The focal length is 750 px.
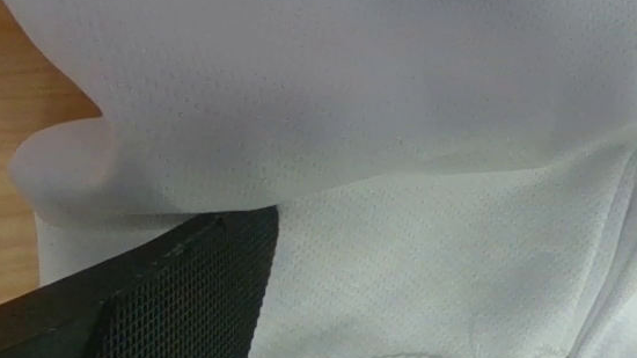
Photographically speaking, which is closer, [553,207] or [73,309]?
[73,309]

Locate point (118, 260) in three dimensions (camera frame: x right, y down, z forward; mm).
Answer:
(-26, 11, 114)

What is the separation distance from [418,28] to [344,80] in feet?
0.053

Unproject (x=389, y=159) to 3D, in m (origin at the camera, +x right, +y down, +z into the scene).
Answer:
(0.014, -0.004, 0.146)

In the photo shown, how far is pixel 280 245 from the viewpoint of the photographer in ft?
0.518

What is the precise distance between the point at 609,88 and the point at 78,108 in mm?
99

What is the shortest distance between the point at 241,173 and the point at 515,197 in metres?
0.062

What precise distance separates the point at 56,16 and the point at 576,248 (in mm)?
117

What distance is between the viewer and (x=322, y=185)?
147 millimetres

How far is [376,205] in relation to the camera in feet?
0.517

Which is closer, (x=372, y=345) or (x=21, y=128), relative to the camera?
(x=21, y=128)

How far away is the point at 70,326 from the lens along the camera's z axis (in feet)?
0.294

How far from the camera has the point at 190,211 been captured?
138 mm

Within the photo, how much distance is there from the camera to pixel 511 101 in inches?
5.56

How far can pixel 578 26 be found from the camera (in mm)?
135

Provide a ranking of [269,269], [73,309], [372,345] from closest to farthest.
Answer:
[73,309] → [269,269] → [372,345]

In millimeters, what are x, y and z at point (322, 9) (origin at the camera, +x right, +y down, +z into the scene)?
(1, -29, 129)

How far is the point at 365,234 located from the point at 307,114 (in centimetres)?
3.8

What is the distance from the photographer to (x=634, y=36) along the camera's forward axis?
13.8 cm

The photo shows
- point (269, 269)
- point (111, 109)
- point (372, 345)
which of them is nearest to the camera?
point (111, 109)

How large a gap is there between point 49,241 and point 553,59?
98 millimetres

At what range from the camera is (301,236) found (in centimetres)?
15.8
